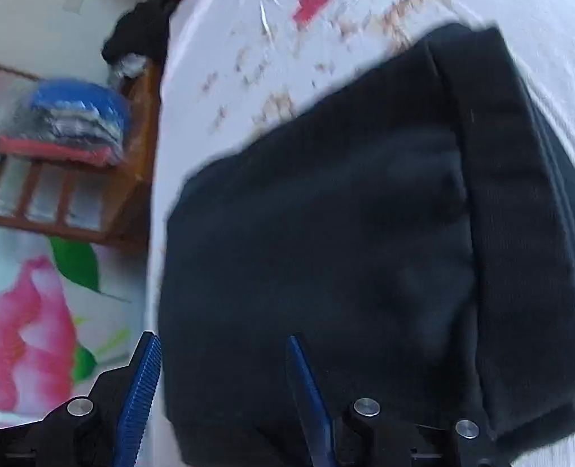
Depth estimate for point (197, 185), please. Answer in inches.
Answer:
11 inches.
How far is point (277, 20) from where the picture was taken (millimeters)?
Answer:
409 millimeters.
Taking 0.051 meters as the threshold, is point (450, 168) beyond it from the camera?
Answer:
Yep.
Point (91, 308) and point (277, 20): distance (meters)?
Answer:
1.25 meters.
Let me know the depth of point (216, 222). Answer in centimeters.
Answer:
24 centimeters.
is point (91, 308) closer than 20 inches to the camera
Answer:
Nope.
